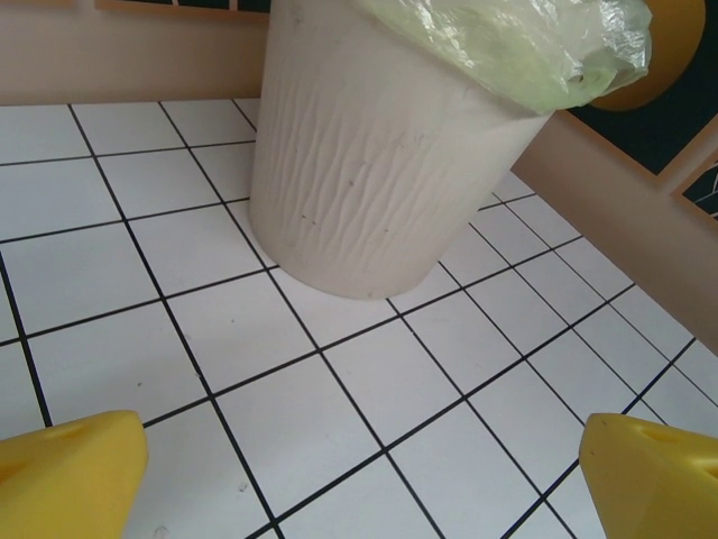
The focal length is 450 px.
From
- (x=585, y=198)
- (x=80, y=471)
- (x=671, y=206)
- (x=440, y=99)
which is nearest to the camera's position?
(x=80, y=471)

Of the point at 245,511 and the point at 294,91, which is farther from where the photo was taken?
the point at 294,91

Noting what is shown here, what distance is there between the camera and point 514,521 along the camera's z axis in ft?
1.129

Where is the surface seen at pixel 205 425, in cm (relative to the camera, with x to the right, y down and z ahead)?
(-10.9, 11.1, 32.0)

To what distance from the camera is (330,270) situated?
0.412m

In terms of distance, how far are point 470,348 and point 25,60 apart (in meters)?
0.547

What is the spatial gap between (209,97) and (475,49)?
18.29 inches

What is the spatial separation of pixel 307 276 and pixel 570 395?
0.293 m

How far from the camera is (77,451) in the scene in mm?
73

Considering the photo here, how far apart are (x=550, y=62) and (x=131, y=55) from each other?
1.556 feet

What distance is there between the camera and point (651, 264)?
26.50 inches

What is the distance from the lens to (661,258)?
661mm

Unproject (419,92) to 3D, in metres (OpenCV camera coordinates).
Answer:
(0.038, -0.111, 0.273)

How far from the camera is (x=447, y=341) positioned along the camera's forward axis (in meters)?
0.446

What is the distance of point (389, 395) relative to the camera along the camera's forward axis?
15.11 inches

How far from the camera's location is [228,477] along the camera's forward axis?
30.2 centimetres

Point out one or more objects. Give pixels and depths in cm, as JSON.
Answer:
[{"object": "bin", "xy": [370, 168], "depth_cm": 32.1}]
